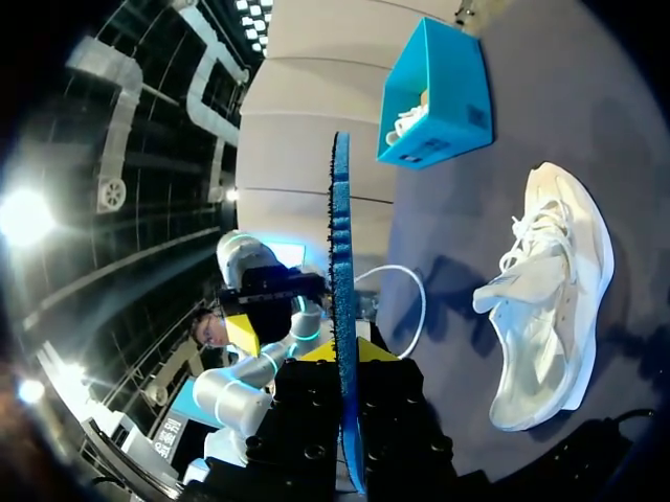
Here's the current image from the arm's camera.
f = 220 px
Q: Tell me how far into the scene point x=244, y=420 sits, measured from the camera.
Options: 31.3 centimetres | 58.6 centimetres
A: 31.3 centimetres
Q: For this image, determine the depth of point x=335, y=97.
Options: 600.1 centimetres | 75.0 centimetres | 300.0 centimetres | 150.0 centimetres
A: 150.0 centimetres
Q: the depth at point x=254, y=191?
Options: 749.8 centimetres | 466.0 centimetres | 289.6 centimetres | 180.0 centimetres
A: 180.0 centimetres
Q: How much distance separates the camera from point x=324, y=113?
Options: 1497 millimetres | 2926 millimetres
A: 1497 millimetres
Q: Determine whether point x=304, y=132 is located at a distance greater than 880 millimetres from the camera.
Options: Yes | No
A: Yes
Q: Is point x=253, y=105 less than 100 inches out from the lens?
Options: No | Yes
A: Yes
